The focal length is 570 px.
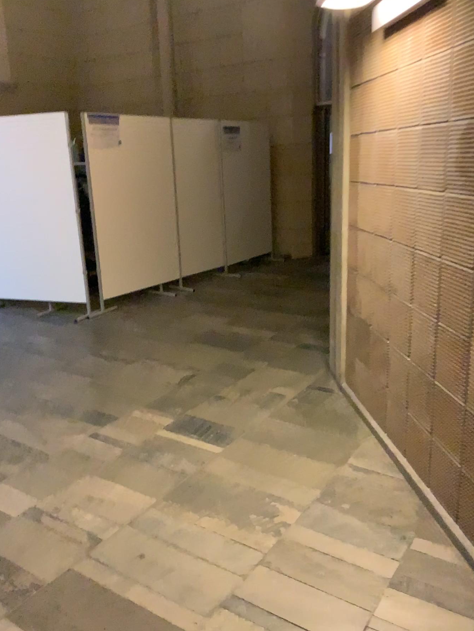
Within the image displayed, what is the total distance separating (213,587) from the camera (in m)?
2.02

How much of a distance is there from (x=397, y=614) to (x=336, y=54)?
2971mm

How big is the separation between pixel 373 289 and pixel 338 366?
32.4 inches

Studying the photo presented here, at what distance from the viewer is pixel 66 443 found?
303 centimetres

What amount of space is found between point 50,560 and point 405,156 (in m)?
2.20

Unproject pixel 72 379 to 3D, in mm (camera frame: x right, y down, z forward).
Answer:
(-1131, 441, 3905)

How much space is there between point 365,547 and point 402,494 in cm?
42

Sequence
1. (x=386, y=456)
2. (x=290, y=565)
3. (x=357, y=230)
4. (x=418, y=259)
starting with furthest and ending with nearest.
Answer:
(x=357, y=230) > (x=386, y=456) > (x=418, y=259) > (x=290, y=565)

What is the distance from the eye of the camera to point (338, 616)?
1.88 m

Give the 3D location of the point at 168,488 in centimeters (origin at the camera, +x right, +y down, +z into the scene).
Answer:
(-31, 79, 261)

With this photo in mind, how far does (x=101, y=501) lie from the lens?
2518 mm

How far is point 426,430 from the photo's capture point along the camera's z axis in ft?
8.03

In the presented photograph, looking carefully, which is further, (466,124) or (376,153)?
(376,153)

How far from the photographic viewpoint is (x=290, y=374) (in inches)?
153

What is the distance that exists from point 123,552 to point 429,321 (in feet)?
5.03

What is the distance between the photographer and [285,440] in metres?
3.02

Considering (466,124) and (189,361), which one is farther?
(189,361)

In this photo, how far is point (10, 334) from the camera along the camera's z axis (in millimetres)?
4928

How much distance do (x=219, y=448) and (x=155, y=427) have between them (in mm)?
446

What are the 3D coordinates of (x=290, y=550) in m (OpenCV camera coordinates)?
(0.21, 0.90, 2.19)

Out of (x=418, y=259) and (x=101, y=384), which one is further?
(x=101, y=384)

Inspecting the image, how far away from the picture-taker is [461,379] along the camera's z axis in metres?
2.12

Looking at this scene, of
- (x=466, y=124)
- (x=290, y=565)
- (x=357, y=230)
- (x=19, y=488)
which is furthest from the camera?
(x=357, y=230)
